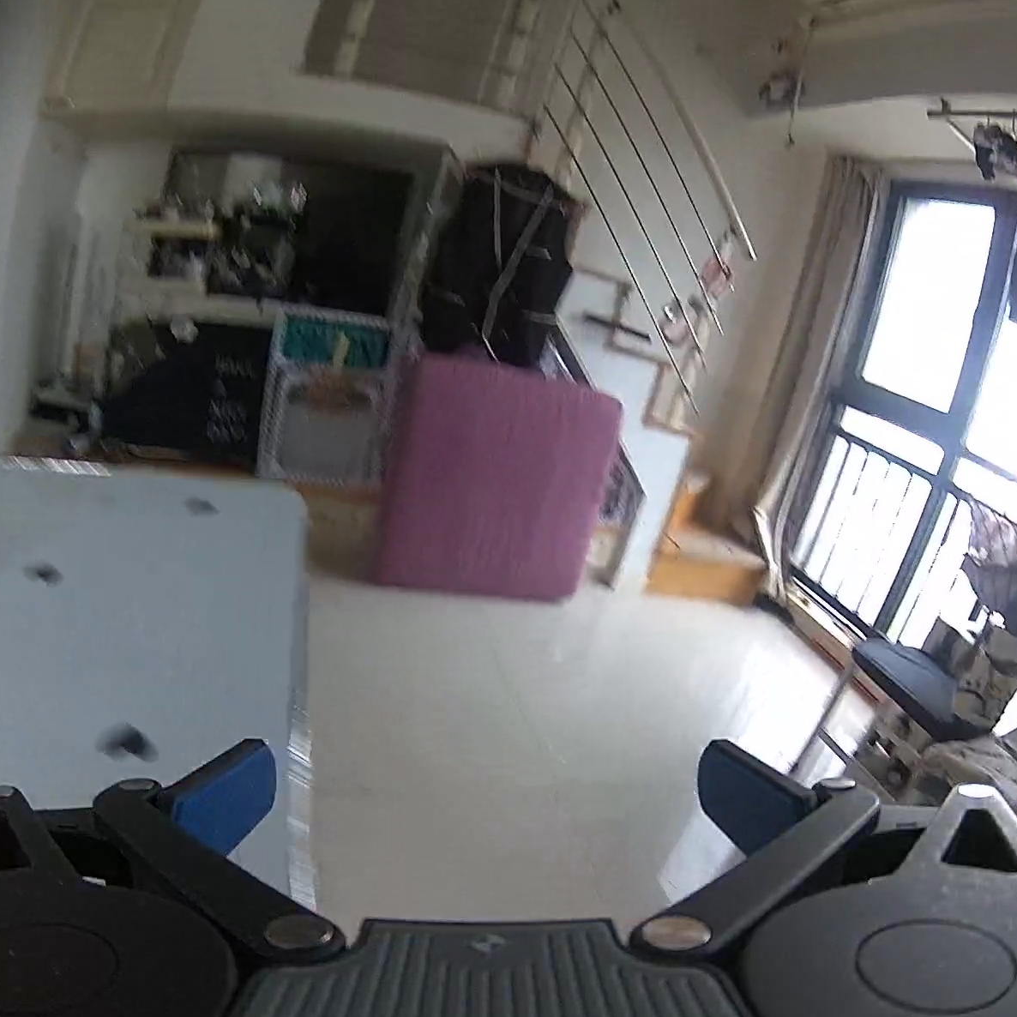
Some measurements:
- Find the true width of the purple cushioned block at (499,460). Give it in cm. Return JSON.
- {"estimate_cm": 71.3}
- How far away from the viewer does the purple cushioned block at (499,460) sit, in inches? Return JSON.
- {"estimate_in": 77.2}
